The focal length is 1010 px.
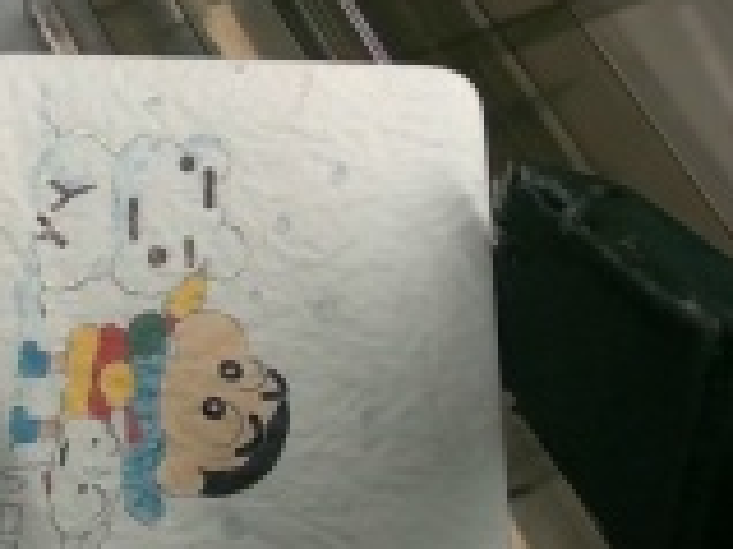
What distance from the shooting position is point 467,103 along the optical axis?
0.315ft

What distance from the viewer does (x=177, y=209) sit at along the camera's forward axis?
3.49 inches

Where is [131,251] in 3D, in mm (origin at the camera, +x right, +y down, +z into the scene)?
(-21, -2, 87)

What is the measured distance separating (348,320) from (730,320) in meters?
0.03

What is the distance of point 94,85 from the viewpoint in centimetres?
8.9

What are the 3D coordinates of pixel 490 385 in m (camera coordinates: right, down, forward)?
(0.010, 0.009, 0.092)

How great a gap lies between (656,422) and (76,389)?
44mm

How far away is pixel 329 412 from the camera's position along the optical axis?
3.46 inches

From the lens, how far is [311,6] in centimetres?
16.2

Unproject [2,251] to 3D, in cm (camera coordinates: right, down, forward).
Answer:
(-3.2, -0.2, 8.5)

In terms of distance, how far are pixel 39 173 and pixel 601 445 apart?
0.168ft

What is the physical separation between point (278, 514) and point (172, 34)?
13.4 cm

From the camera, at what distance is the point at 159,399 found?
0.09 m

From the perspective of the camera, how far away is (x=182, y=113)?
90 millimetres

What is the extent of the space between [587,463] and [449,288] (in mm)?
18

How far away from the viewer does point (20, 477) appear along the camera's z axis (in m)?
0.08

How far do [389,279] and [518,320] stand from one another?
0.01 meters

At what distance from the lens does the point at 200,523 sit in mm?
84
